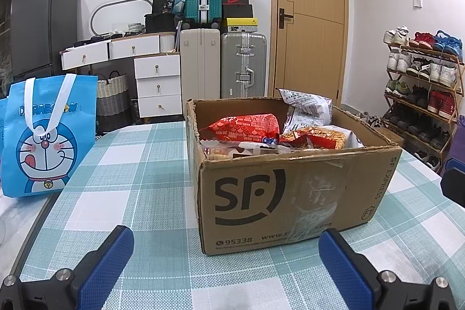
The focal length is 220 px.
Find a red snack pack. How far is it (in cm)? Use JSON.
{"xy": [261, 129], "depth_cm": 18.8}
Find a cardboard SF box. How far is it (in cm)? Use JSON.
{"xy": [253, 202], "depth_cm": 16.1}
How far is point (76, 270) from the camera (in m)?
0.06
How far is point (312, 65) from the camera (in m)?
2.10
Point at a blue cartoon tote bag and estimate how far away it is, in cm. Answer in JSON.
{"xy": [51, 114], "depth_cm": 32.2}
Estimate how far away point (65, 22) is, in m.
1.24
